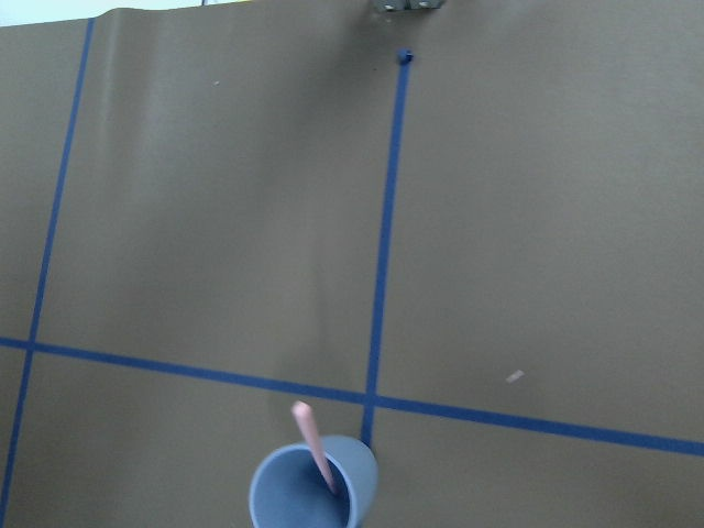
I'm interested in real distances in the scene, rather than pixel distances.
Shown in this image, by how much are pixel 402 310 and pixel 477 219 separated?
4.14 inches

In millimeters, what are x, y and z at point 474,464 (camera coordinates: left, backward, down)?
(-100, -418, 167)

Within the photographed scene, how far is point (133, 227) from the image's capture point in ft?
1.83

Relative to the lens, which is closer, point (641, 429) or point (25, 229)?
point (641, 429)

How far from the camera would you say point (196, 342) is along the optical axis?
0.51m

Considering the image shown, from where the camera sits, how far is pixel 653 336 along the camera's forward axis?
1.295ft

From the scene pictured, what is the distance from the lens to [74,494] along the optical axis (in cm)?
52.7

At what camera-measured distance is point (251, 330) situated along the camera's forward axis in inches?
19.55

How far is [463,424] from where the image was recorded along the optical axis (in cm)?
42.6

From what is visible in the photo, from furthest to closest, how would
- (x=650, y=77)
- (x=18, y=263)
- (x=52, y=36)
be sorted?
(x=52, y=36) → (x=18, y=263) → (x=650, y=77)

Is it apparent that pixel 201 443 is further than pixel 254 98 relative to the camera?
No

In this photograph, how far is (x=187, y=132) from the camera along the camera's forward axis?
1.827ft

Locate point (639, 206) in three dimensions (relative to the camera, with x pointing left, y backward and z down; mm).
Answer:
(-232, -412, -46)

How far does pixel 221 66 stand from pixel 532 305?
0.41 meters

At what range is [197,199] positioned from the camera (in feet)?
1.77

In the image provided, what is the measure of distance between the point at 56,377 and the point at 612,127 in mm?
609

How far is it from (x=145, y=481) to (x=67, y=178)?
0.35 metres

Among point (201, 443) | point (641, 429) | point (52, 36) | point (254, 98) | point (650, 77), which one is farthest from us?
point (52, 36)

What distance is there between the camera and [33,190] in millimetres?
611

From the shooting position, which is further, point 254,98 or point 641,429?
point 254,98

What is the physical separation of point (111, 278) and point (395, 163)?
0.33 metres

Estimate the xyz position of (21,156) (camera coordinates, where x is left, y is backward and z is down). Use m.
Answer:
(0.410, -0.627, -0.131)

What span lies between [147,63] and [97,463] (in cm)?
44.5
